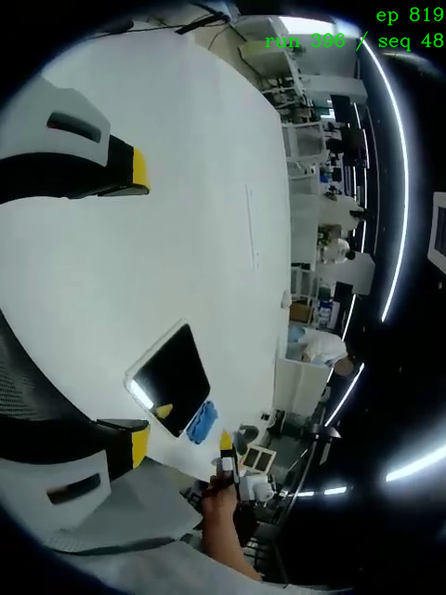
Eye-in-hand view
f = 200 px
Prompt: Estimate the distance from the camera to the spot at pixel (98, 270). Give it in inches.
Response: 7.8 inches

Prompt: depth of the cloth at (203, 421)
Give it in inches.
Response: 18.1 inches

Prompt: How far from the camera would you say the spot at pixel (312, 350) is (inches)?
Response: 60.0 inches

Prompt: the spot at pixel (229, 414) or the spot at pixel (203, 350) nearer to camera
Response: the spot at pixel (203, 350)

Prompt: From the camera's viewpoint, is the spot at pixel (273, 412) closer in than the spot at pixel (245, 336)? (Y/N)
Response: N

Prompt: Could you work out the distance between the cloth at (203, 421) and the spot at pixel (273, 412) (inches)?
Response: 62.4 inches

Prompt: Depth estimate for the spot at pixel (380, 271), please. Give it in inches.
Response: 150.3 inches

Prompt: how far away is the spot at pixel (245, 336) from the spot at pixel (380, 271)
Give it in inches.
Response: 201.4 inches

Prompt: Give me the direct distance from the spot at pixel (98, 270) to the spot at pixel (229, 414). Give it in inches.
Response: 25.5 inches

